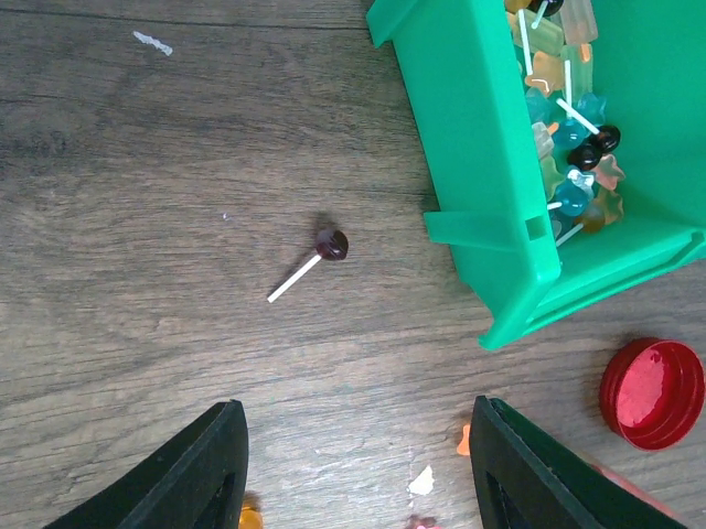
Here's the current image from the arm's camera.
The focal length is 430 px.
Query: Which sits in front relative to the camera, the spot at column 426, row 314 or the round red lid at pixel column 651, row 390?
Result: spot at column 426, row 314
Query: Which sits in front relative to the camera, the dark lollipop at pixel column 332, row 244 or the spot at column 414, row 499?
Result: dark lollipop at pixel column 332, row 244
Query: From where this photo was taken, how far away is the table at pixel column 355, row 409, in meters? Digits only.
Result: 0.207
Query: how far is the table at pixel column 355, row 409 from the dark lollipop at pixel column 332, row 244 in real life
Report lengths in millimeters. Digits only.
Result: 82
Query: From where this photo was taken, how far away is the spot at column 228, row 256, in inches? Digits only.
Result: 7.3
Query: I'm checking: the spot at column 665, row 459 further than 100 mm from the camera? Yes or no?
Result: Yes
